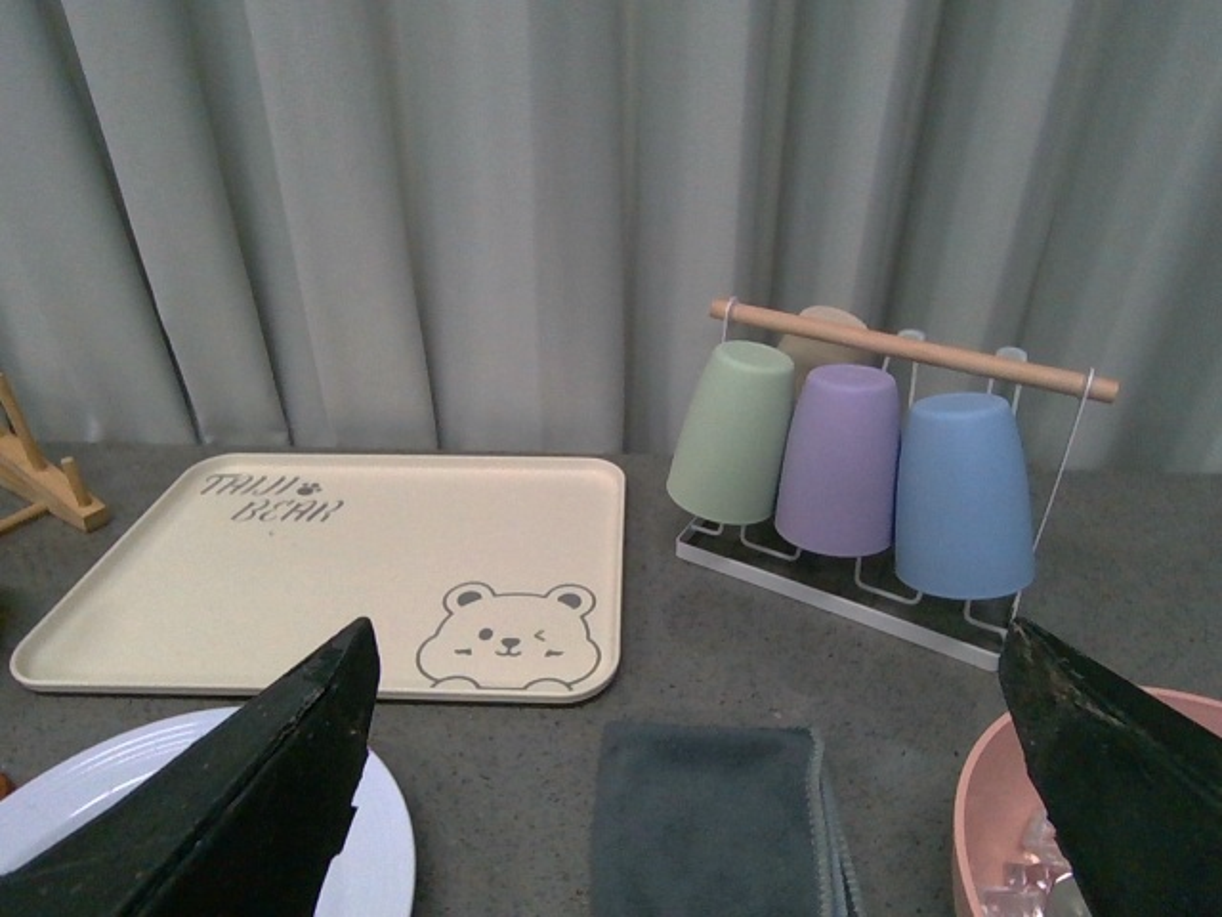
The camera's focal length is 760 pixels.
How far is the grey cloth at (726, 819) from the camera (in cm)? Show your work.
Physical size ≈ 12.2 cm
Opposite edges: (594, 819), (837, 819)
Apparent size = 837 − 594 = 243 px
Distance = focal length × physical size ÷ apparent size = 760 × 12.2 ÷ 243 = 38.2 cm
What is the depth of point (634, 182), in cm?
62.4
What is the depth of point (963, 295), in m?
0.644
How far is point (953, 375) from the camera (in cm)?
49.5
